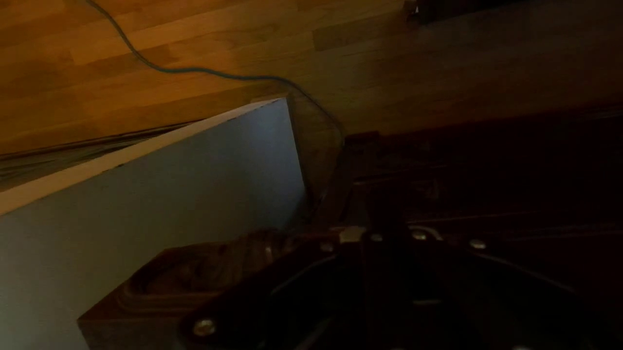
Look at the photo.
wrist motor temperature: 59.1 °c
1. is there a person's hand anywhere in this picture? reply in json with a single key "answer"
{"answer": "no"}
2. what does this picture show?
a dark shot of a wood floor with a cable on it, a pale panel and some dark carved wood, with a dark shape with shiny round bits in the foreground.
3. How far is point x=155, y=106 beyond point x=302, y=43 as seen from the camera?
Around 16.2 cm deeper.
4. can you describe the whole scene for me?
it's a dim view of a wooden floor with a thin cable running across it. a pale flat panel sticks in from the left, next to some dark brown carved wood that looks like furniture. the lower right is mostly in deep shadow, with a few shiny round bits on something dark at the bottom.
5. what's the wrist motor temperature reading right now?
59.1 °c
